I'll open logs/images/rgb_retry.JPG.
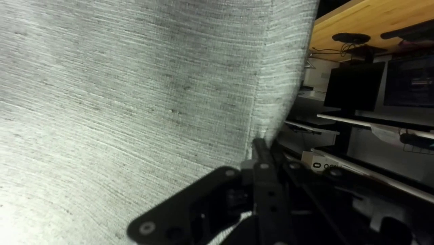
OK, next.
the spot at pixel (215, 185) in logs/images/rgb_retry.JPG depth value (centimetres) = 11.0
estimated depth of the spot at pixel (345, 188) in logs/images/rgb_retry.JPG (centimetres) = 11.2
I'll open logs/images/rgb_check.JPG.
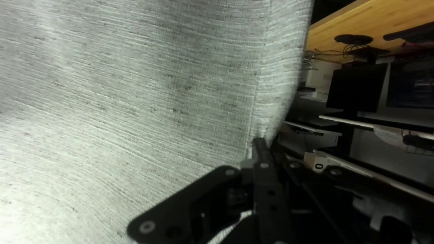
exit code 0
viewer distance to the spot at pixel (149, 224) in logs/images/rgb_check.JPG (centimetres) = 8.7
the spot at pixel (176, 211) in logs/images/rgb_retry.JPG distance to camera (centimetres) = 9.4
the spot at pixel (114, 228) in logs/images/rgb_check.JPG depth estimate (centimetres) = 20.8
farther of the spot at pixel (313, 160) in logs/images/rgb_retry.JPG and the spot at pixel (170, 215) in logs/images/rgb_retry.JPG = spot at pixel (313, 160) in logs/images/rgb_retry.JPG
